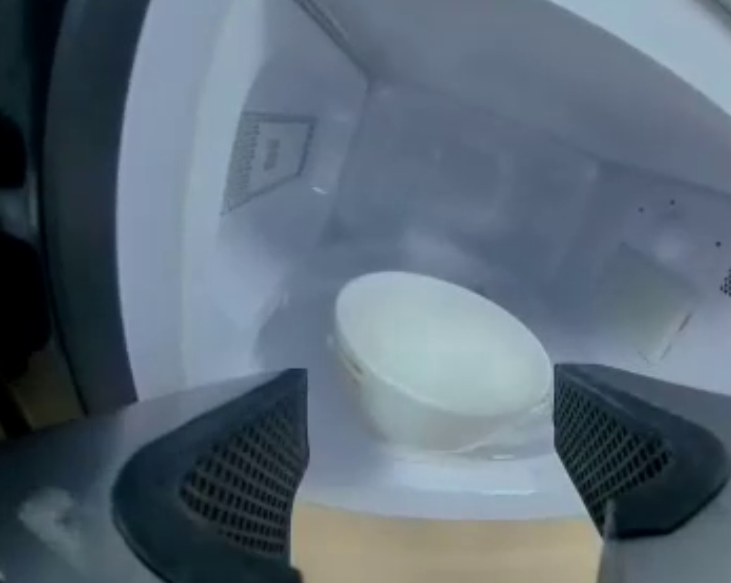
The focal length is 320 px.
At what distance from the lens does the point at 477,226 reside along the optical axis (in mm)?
316

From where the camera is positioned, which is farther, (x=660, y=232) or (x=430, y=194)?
(x=430, y=194)

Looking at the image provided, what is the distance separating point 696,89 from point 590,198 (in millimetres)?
269

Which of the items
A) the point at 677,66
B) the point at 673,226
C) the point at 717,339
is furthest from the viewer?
the point at 673,226

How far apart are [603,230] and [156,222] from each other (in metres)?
0.341

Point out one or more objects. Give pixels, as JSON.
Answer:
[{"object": "white bowl", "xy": [437, 365]}]

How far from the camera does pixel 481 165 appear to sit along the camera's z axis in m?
0.280

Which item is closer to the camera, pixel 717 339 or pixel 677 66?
pixel 677 66

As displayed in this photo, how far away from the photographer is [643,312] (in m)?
0.197

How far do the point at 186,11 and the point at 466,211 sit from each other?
303mm

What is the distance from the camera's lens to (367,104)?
0.267m

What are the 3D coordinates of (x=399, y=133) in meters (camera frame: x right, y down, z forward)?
(0.029, -0.150, 0.278)

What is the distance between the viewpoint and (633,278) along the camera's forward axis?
213 millimetres

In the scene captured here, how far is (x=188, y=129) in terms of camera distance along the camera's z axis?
6.5 centimetres

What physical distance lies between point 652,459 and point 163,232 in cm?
11.7

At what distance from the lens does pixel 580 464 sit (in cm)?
7.3

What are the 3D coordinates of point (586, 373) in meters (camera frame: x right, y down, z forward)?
(0.058, 0.025, 0.075)

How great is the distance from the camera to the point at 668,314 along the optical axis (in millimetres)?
173
